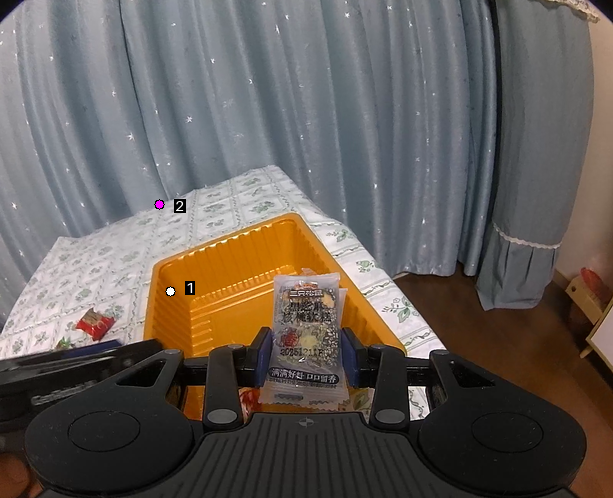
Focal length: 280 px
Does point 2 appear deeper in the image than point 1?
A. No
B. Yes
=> B
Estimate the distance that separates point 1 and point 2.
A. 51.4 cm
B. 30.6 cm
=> A
